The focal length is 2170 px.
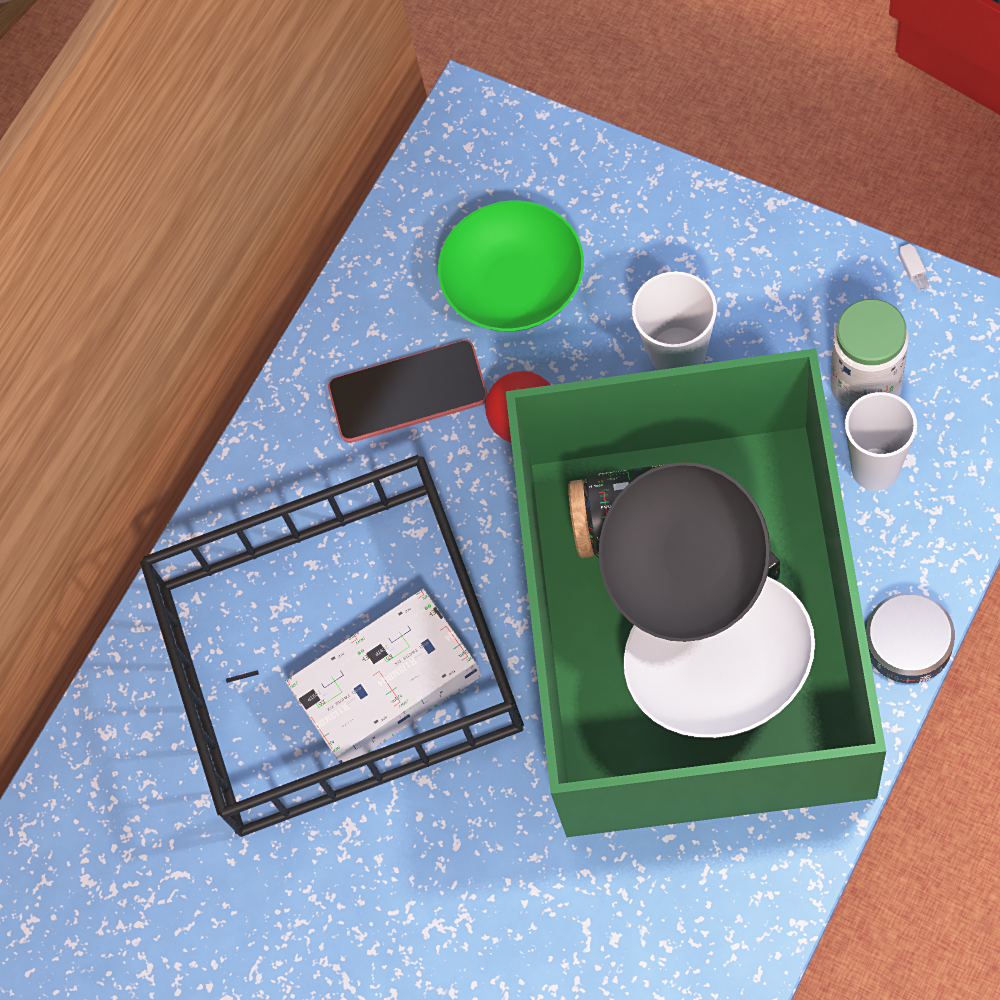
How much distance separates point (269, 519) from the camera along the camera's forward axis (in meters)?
2.167

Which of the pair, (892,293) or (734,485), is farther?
(892,293)

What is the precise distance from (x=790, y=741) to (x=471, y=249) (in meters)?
0.635

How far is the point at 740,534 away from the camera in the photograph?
6.700 ft

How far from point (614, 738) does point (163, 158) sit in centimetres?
70.7

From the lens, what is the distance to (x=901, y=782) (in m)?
2.969

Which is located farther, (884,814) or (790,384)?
(884,814)

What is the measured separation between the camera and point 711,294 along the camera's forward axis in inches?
86.17

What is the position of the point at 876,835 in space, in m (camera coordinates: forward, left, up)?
(2.946, -0.511, -0.455)

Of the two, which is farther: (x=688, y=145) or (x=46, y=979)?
(x=688, y=145)

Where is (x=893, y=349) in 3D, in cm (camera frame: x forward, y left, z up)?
(211.0, -38.2, 14.6)

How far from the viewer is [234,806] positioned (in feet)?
6.744

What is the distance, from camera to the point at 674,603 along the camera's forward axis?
2.062 m

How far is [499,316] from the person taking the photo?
2.310 m

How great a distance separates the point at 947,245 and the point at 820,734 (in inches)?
53.53

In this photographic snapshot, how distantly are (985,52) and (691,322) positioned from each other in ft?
3.626

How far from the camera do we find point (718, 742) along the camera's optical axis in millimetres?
2113
